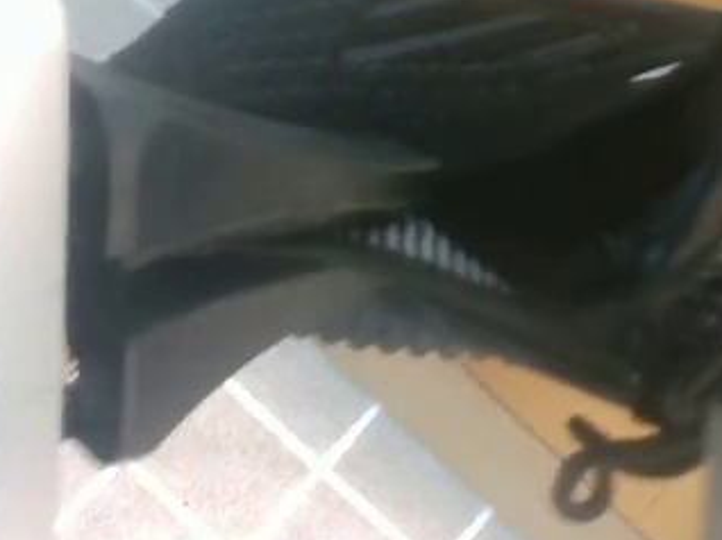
The spot at x=473, y=255 sits 23cm from the camera.
Of the spot at x=421, y=493 and the spot at x=110, y=103, the camera is farther from the spot at x=421, y=493.
Measured point to point, the spot at x=107, y=1 and the spot at x=185, y=466 are 17cm apart.
